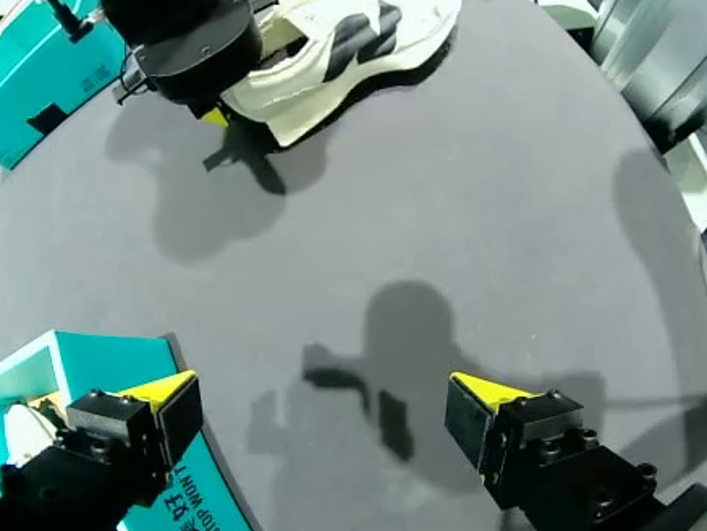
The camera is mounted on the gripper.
**In this picture, how far from the camera is the white shoe seen at (x=351, y=23) (centimetres)?**
24.3

**In this picture, how far from the camera is the surface at (x=120, y=327) (centimetres)?**
29.1

**In this picture, how far from the camera is the surface at (x=499, y=293) (centimetres)?**
28.0

**In this picture, how far from the camera is the surface at (x=170, y=54) (centimetres)?**
14.8

**In this picture, how far from the camera is the surface at (x=172, y=220) (centimetres)?**
31.1

**In this picture, how far from the camera is the surface at (x=169, y=523) (centimetres)?**
15.9

**From the viewpoint of this shot, is the surface at (x=576, y=110) under 50 centimeters away?**
yes

**How far off is the surface at (x=594, y=285) from whoever took this picture (centimetres)?**
27.4

